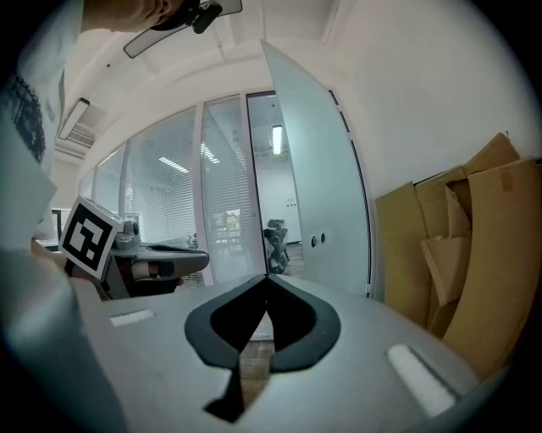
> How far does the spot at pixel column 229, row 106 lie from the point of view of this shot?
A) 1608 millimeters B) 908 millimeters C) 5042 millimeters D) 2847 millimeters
B)
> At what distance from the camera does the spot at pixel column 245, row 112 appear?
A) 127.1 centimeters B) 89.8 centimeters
B)
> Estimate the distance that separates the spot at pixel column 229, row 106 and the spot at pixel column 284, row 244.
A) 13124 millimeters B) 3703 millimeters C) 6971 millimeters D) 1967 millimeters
D)
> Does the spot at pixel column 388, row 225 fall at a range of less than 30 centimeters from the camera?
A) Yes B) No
B)
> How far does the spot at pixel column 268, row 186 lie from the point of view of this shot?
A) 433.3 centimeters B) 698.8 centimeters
A)
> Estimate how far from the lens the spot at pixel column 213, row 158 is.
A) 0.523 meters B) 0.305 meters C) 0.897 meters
C)
